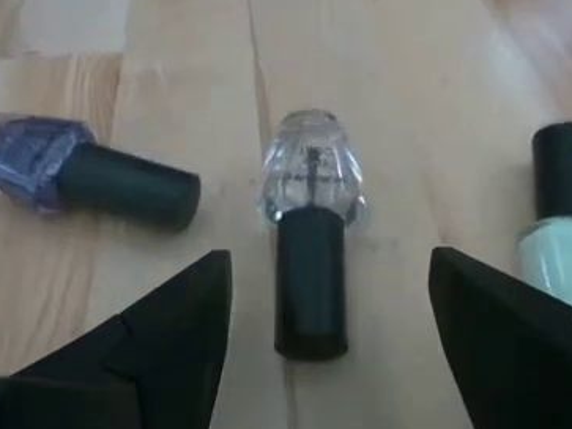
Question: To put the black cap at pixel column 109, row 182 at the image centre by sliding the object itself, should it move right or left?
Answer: right

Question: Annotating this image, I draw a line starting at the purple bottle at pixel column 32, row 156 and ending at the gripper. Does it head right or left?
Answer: right

